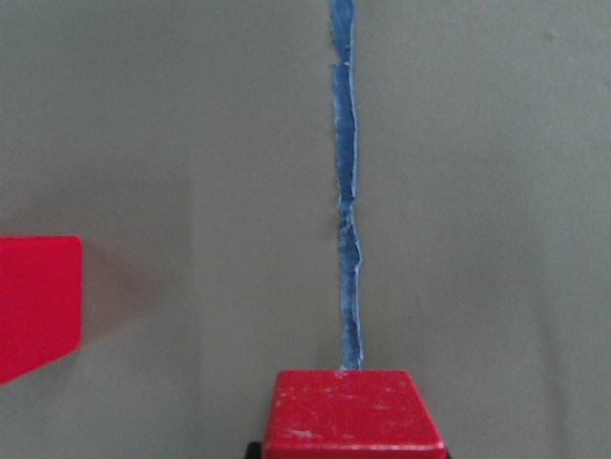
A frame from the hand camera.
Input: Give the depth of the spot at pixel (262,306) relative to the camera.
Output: 18.4 centimeters
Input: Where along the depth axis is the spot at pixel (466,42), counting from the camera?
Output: 17.6 centimeters
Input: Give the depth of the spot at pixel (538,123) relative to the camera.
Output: 17.3 centimeters
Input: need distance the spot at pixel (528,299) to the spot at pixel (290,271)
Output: 9.5 centimeters
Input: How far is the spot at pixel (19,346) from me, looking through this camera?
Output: 15.3 centimeters
